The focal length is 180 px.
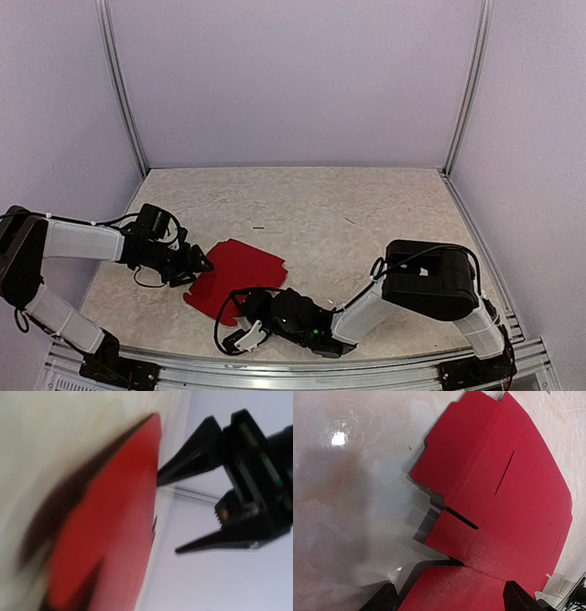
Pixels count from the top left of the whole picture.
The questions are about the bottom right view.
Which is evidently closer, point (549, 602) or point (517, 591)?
point (517, 591)

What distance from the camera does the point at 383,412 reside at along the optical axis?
0.080m

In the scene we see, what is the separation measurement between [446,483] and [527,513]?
8.8cm

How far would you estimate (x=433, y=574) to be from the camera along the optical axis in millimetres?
104

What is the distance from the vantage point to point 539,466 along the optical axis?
147 millimetres

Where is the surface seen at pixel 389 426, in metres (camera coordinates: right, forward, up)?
(-0.025, 0.083, 0.036)

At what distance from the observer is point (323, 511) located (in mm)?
73

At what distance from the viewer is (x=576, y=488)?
0.246 metres

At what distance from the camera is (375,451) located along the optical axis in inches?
3.22

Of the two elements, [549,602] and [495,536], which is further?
[549,602]

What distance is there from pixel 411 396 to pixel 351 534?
0.251 ft

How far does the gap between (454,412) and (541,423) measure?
116mm

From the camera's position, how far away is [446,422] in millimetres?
97

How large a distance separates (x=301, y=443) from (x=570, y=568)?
0.488 metres

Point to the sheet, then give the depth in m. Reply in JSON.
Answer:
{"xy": [504, 495], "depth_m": 0.122}

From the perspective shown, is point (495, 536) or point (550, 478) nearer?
point (495, 536)

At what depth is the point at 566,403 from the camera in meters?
0.194

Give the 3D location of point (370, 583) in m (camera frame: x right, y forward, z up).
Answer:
(-0.039, 0.090, -0.045)
